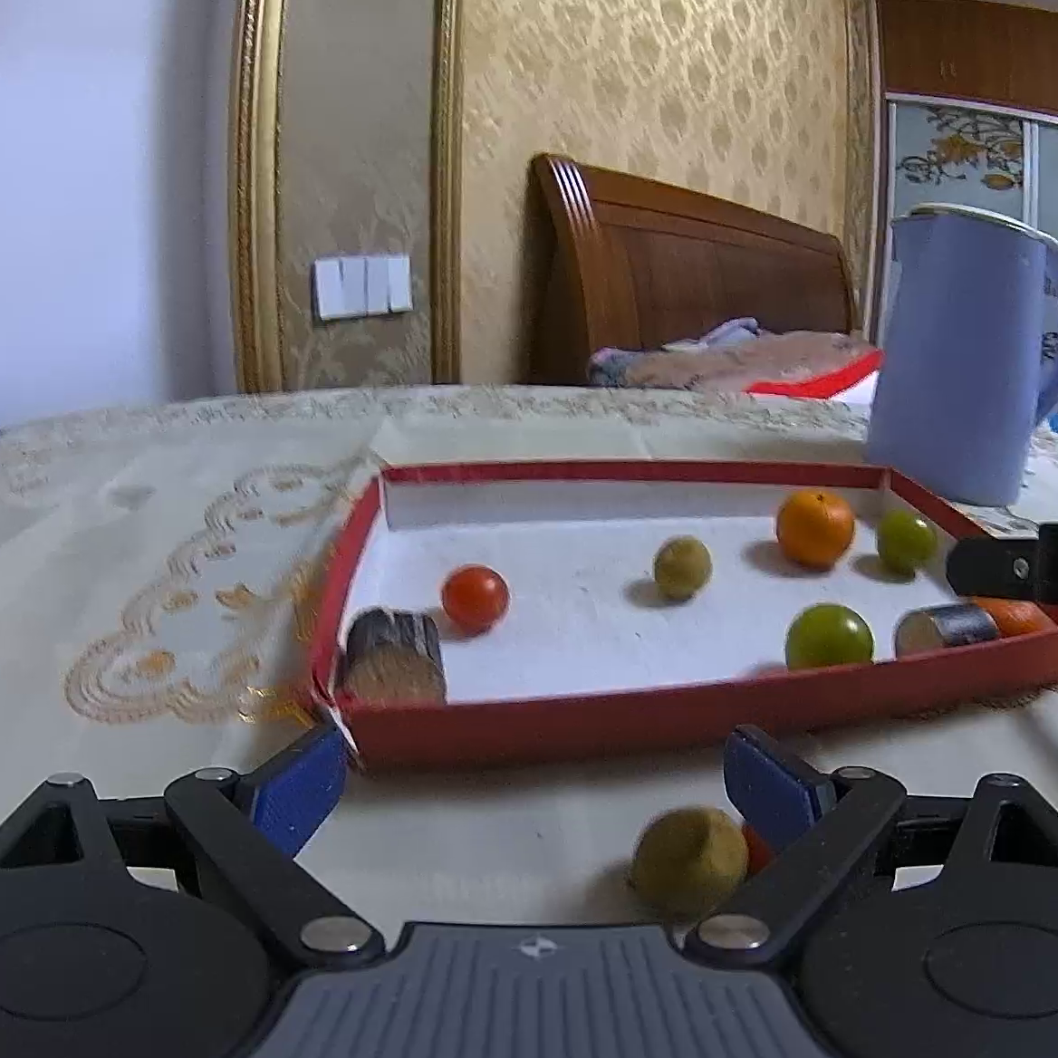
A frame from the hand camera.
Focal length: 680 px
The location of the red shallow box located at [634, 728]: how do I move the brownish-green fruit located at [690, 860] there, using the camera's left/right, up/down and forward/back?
Left: 0.3 inches, up: 0.9 inches and forward: 1.9 inches
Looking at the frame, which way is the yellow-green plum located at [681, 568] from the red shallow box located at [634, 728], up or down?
Up
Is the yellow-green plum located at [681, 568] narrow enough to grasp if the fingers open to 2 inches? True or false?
True
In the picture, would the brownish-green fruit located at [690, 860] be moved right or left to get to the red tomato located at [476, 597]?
Left
